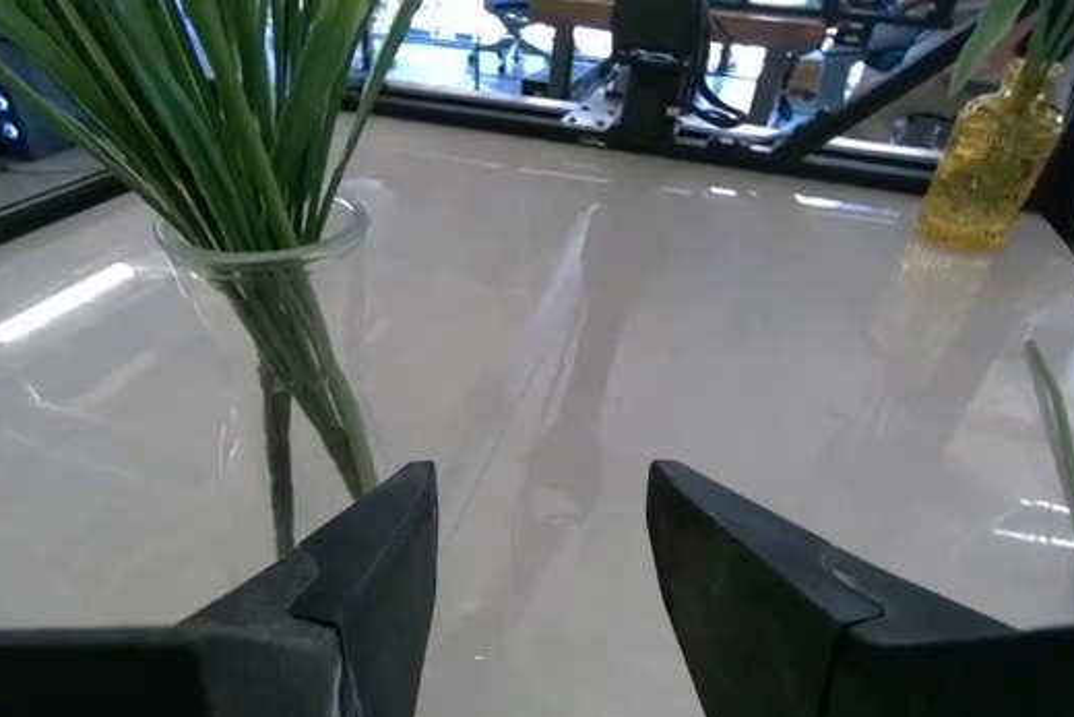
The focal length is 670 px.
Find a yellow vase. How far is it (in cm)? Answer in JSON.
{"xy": [1008, 120], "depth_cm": 53.4}
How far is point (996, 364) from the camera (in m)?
0.429
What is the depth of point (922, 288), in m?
0.519
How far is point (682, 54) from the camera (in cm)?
63.0
